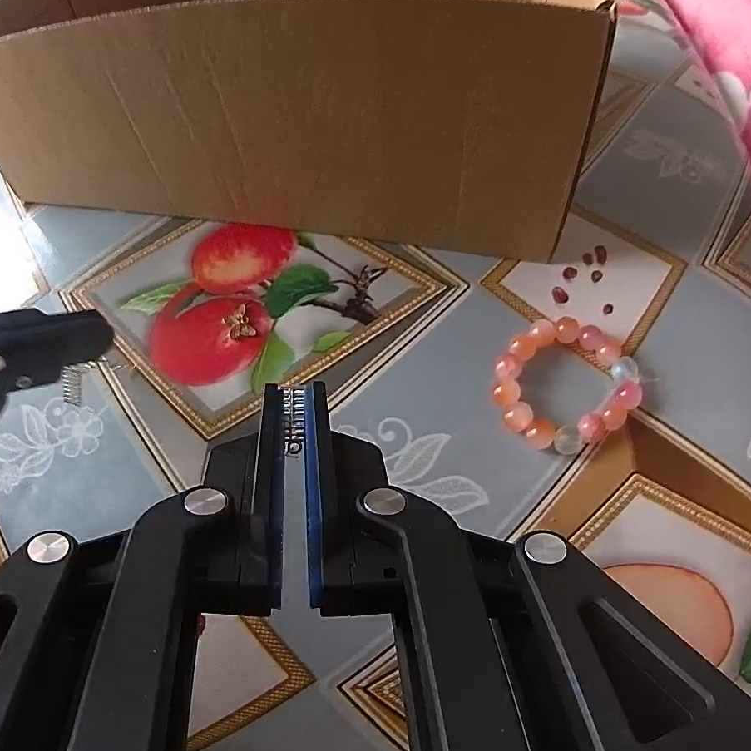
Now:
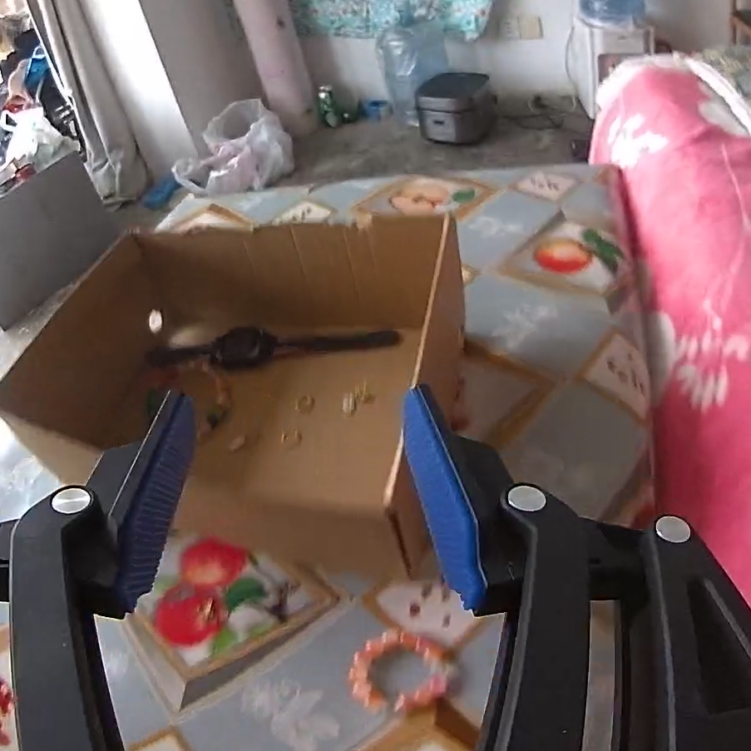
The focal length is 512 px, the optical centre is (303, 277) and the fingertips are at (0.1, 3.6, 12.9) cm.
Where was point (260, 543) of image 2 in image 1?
[313, 218]
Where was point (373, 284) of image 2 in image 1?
out of view
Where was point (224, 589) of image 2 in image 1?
[265, 286]
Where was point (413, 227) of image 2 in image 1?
out of view
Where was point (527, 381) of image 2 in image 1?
[619, 79]
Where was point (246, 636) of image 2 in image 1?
[307, 353]
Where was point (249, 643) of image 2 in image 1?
[314, 361]
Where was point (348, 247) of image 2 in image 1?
out of view
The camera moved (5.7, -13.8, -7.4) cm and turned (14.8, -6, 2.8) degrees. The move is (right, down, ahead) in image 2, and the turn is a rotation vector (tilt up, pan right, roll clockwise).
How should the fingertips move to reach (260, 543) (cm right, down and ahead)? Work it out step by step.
Match in image 1: (313, 218)
Lens distortion: too large to triangulate
Depth ≈ 26.2 cm
Right of the camera ≈ -2.4 cm
Down from the camera ≈ 15.1 cm
Offset = (right, down, depth) - fingertips = (-2.4, 15.1, 26.2) - (0.1, 3.6, 12.9) = (-2.5, 11.5, 13.3) cm
Would closing now pinch that exact spot? no
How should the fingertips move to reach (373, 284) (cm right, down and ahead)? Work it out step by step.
Match in image 1: out of view, so can't triangulate
Depth ≈ 38.9 cm
Right of the camera = (x - centre x) * depth / focal length = (373 - 303) * 38.9 / 512 = 5.3 cm
Down from the camera = (y - centre y) * depth / focal length = (284 - 277) * 38.9 / 512 = 0.5 cm
Offset = (right, down, depth) - fingertips = (5.3, 0.5, 38.9) - (0.1, 3.6, 12.9) = (5.2, -3.1, 26.0) cm
Would closing now pinch that exact spot? no
